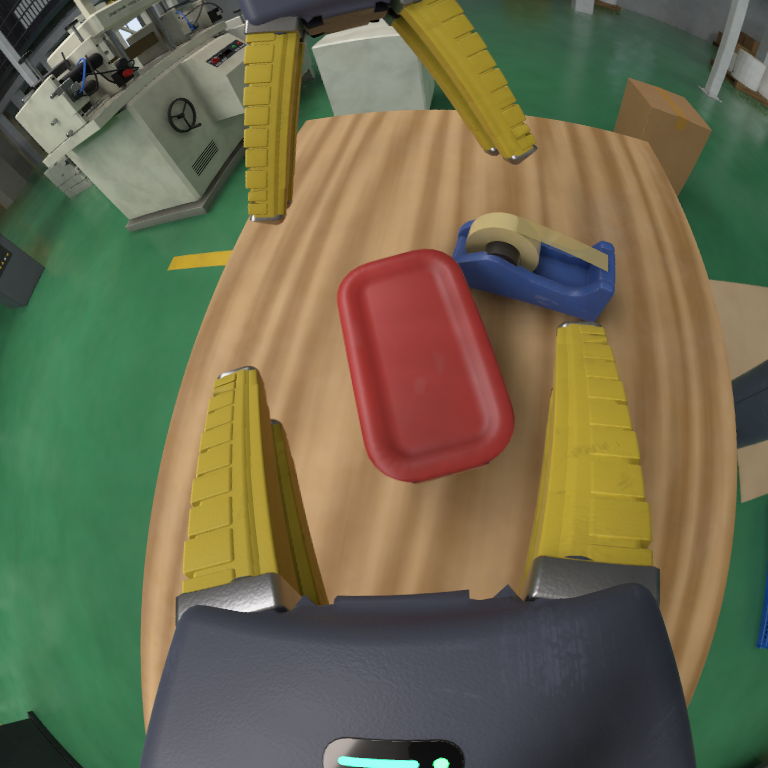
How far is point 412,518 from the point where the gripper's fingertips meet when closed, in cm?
15.5

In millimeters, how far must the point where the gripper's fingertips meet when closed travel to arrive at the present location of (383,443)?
78

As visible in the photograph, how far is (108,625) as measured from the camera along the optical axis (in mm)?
930

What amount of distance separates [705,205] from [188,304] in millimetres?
2627

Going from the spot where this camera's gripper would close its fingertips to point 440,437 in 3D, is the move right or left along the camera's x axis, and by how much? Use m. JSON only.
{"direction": "right", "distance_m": 0.024}

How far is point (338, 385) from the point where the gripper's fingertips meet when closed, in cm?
16.8

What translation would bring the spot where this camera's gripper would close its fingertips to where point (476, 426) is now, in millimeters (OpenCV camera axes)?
(47, 26, 65)

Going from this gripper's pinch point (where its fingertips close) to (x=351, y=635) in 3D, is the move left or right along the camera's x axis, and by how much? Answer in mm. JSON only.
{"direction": "left", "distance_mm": 16}

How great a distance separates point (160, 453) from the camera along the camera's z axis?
1138 mm

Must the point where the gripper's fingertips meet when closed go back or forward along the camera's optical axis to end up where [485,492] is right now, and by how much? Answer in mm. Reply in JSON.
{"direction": "forward", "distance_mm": 110}

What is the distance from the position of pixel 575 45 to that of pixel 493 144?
13.261ft

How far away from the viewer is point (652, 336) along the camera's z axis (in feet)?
0.878

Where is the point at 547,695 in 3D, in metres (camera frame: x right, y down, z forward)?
(0.022, 0.043, 0.030)

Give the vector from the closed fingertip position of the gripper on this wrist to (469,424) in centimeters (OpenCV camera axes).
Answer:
(4.3, 2.5, 6.6)

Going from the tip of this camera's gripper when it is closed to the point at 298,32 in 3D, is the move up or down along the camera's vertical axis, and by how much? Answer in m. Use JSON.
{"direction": "up", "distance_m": 0.159}

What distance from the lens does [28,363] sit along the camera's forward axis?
1.603m

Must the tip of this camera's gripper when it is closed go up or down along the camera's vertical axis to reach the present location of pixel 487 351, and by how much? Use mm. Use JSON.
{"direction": "up", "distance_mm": 22}

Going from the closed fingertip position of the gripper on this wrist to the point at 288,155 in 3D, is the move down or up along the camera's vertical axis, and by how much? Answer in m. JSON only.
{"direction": "up", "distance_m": 0.115}

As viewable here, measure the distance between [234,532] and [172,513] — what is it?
0.306m

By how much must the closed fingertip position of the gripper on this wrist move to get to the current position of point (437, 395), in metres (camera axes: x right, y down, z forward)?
(0.024, 0.007, 0.076)
